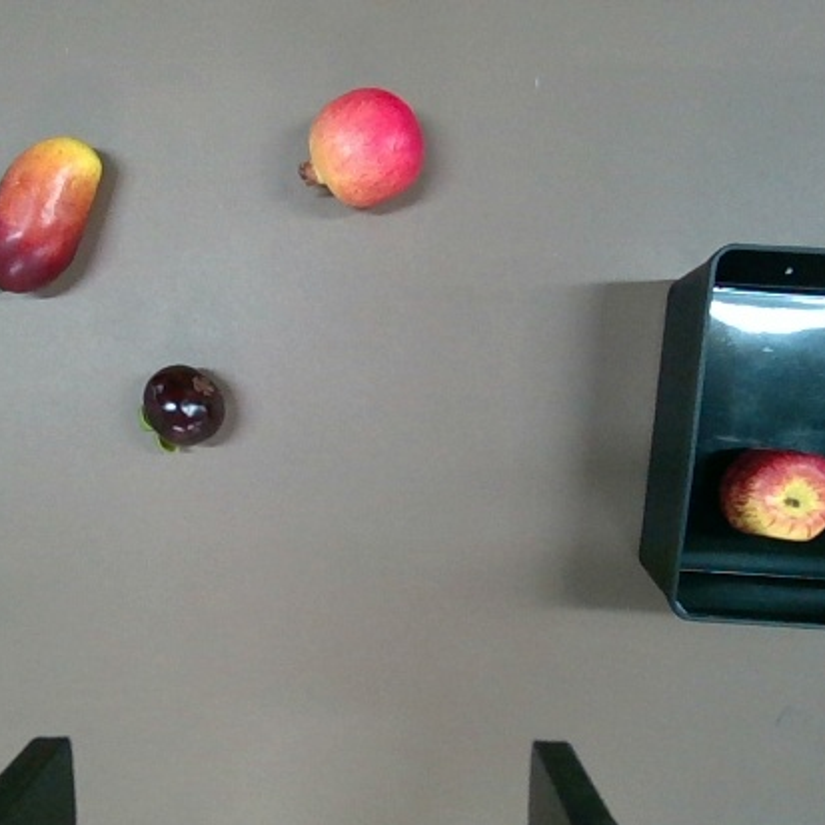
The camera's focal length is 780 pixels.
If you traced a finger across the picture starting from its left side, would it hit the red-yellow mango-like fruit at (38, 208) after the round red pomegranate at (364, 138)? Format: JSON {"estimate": "no"}
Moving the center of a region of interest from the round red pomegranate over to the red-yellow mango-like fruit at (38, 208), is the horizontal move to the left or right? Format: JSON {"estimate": "left"}
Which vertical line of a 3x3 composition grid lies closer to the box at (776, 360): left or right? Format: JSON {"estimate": "right"}
